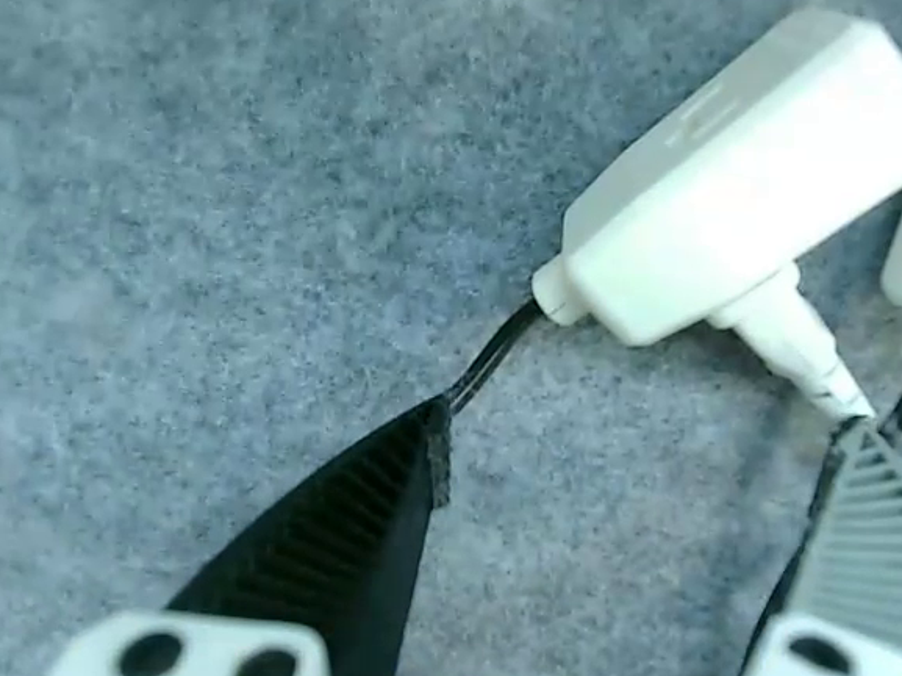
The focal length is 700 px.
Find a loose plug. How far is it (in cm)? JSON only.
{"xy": [751, 165], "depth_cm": 8.9}
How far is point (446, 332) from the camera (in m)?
0.128
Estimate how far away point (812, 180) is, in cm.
8.9
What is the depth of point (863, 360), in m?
0.125
